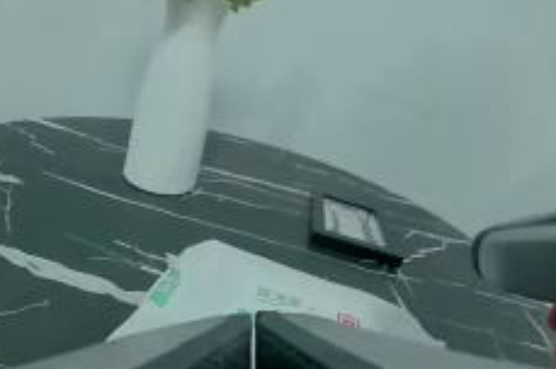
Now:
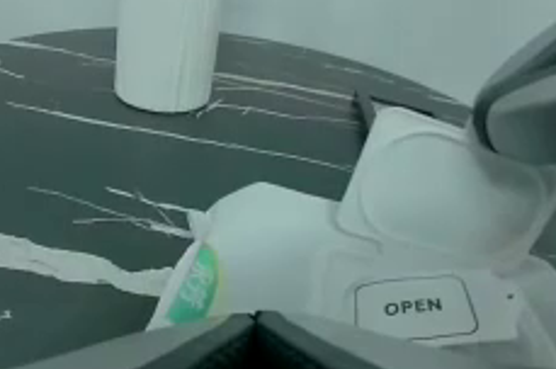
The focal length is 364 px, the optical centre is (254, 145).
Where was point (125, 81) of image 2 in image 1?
[131, 168]
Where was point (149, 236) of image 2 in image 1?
[139, 273]
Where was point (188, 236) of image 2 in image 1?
[164, 274]
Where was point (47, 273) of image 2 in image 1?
[72, 284]
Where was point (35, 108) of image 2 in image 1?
[63, 179]
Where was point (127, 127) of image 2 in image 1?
[130, 201]
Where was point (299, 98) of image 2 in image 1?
[265, 192]
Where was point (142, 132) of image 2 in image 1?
[140, 206]
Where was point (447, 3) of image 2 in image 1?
[401, 119]
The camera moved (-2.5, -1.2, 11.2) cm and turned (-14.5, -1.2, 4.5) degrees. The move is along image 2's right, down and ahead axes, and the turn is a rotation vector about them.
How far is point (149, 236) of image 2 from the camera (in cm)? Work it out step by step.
In image 1: (139, 273)
Lens distortion: too large to triangulate
Depth by eye ≈ 19.0 cm
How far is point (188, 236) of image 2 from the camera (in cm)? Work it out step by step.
In image 1: (164, 274)
Lens distortion: too large to triangulate
Depth by eye ≈ 19.6 cm
